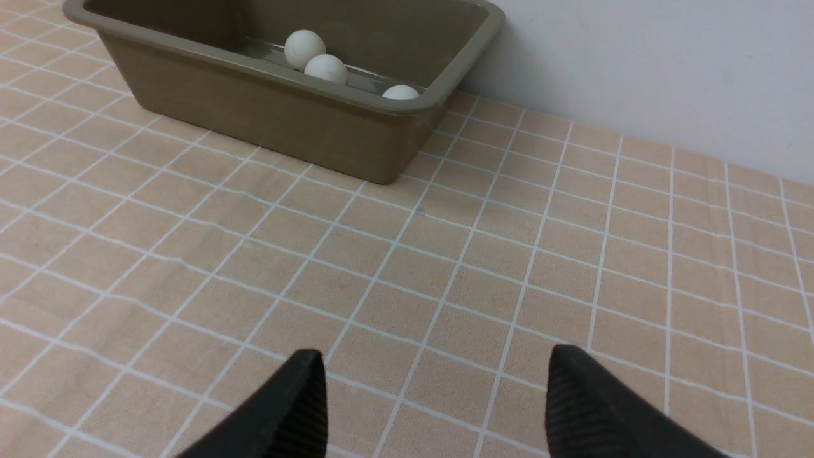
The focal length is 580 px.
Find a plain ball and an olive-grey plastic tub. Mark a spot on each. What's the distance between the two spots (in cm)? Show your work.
Plain ball: pixel (303, 43), depth ≈ 55.3 cm
Olive-grey plastic tub: pixel (193, 48), depth ≈ 40.5 cm
Gap in the image plane ≈ 7.2 cm
Depth gap = 55.3 - 40.5 = 14.8 cm
Straight-line distance = √(gap in the image plane² + depth gap²) = √(7.2² + 14.8²) = 16.5 cm
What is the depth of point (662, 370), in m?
0.356
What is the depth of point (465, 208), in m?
0.452
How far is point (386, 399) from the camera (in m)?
0.319
